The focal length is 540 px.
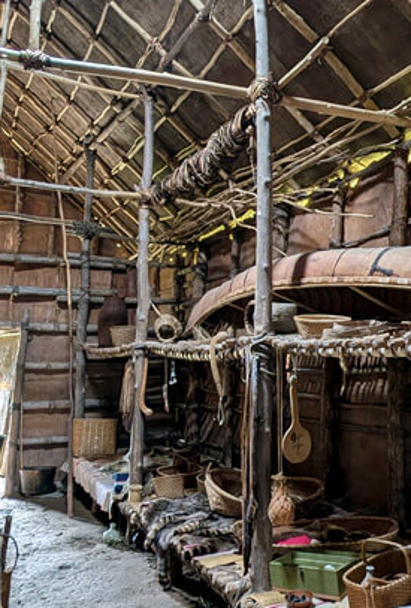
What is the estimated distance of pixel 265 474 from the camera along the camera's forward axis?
169 inches

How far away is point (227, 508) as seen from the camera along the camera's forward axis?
232 inches

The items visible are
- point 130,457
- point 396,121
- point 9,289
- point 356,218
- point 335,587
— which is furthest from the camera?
point 9,289

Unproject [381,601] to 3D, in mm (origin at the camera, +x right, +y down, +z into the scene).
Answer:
(1155, 1928, 3609)

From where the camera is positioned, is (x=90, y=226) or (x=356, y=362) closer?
(x=356, y=362)

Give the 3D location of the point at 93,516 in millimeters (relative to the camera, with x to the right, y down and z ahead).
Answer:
(-1743, 3279, 8608)

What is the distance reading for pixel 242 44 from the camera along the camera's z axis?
6.31 meters

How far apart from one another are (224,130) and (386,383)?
316 centimetres

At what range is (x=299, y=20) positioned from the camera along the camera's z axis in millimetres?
5521

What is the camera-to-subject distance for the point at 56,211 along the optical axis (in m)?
11.3

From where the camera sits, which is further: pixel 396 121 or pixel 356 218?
pixel 356 218

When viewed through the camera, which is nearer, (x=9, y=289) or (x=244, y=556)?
(x=244, y=556)

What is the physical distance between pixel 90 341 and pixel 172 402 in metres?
2.01

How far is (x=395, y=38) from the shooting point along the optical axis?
503 cm

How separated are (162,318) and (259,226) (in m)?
3.70

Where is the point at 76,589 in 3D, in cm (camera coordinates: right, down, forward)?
(-133, 294, 577)

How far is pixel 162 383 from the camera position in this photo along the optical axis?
35.4 ft

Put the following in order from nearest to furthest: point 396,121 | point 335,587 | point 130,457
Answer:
1. point 335,587
2. point 396,121
3. point 130,457

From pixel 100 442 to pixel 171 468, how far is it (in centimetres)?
227

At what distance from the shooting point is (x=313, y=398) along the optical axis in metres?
6.83

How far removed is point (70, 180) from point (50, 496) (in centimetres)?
641

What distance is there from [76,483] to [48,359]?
7.65 ft

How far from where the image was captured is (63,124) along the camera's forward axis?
10.4 meters
